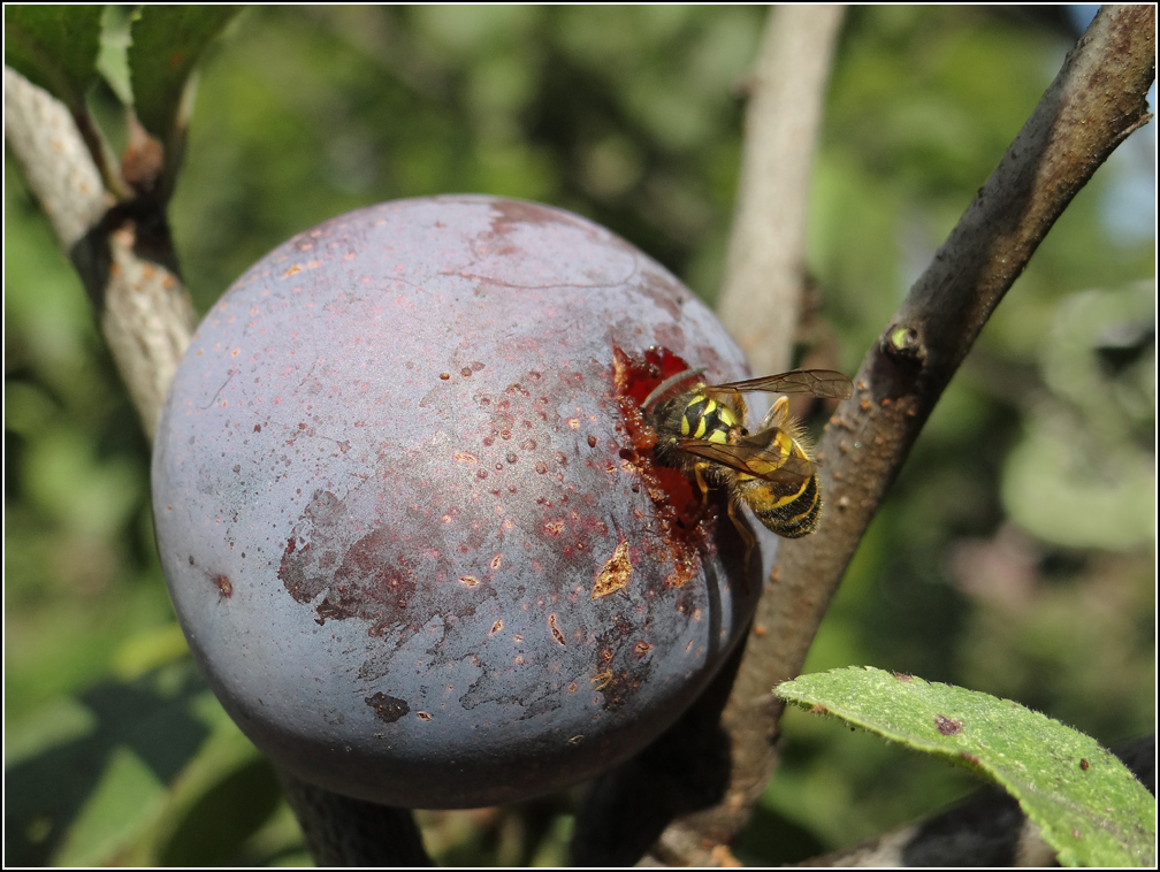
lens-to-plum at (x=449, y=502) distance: 98 mm
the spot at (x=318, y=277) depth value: 107 mm
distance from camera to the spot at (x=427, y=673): 100 mm
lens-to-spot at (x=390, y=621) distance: 99 mm
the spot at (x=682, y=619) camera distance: 104 mm
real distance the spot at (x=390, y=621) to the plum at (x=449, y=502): 9 mm
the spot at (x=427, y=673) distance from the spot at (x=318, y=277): 30 mm
